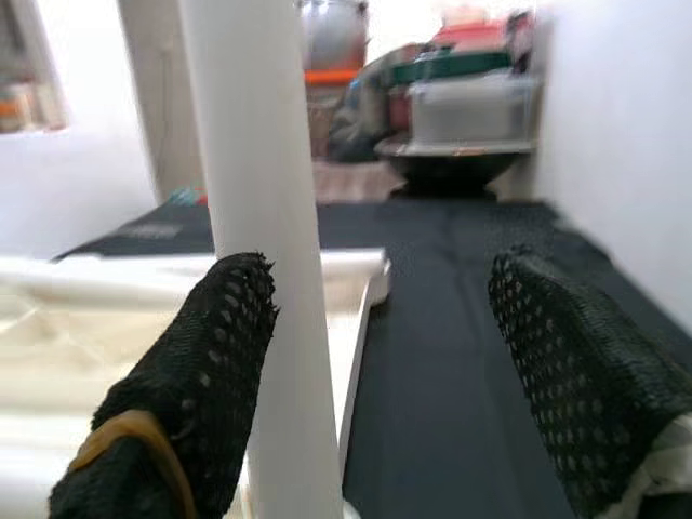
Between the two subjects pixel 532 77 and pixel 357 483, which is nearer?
pixel 357 483

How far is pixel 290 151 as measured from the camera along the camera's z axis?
10.9 centimetres

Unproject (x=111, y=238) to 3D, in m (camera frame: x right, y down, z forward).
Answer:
(-0.383, -0.028, 0.715)

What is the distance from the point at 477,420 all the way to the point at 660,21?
17.75 inches

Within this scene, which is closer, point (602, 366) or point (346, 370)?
point (602, 366)

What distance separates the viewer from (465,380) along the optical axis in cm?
32.6

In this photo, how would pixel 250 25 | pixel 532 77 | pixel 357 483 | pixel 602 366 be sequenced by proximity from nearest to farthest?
pixel 602 366, pixel 250 25, pixel 357 483, pixel 532 77

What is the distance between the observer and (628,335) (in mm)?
63

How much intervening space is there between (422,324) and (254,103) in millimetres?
329

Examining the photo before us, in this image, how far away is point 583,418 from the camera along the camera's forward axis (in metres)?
0.064

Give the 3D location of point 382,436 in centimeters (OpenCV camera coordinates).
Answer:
(2.3, 11.4, 27.7)

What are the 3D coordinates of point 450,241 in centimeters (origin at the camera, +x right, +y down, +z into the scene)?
(14.7, -1.9, 61.7)

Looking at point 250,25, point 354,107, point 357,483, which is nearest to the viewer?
point 250,25

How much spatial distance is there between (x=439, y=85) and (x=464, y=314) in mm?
572

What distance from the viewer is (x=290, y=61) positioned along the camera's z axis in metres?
0.107

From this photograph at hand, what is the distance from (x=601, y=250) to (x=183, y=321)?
0.596 metres

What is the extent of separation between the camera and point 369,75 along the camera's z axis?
45.40 inches

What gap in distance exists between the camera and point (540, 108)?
80.8cm

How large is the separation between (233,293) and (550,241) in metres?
0.596

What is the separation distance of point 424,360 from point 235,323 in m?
0.296

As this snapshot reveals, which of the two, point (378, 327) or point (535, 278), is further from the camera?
point (378, 327)

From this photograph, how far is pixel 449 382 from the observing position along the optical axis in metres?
0.324

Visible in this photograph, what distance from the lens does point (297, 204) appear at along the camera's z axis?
0.113 m
